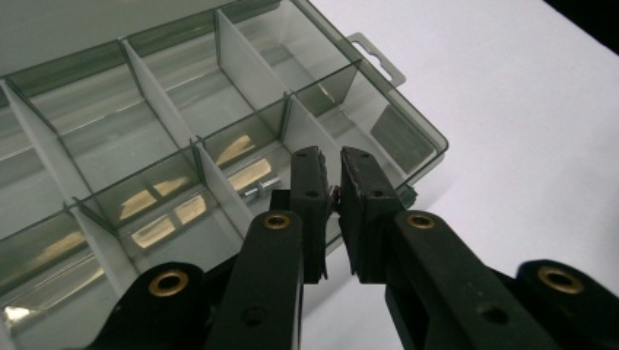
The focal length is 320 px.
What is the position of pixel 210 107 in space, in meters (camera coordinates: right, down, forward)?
(-0.056, -0.039, 0.181)

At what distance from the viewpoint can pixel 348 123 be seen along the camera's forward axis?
0.19 m

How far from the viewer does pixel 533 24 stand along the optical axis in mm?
291

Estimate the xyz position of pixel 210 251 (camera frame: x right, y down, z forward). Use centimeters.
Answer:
(-4.5, 3.6, 14.7)

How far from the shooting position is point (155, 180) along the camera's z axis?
12.8 centimetres

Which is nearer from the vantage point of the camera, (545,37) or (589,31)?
(545,37)

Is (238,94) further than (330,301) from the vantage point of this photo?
Yes

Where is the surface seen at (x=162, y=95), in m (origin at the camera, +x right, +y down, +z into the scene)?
(-0.061, -0.033, 0.133)

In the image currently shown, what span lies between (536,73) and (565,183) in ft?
0.33

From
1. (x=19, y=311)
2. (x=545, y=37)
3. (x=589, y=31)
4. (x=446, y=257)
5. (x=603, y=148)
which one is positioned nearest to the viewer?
(x=446, y=257)

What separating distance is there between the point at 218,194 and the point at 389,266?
93mm

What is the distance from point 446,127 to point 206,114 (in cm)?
15.5

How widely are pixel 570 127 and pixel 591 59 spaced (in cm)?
10.0

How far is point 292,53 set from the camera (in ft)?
0.68

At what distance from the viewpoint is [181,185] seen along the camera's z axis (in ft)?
0.49

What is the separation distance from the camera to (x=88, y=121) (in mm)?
162

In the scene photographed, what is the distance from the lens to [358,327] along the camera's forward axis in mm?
147

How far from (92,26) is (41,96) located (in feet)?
0.18

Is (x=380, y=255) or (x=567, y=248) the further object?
(x=567, y=248)

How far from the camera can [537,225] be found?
192 millimetres

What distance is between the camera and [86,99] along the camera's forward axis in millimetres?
167

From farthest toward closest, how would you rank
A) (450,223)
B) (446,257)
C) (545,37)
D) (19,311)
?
(545,37) → (450,223) → (19,311) → (446,257)
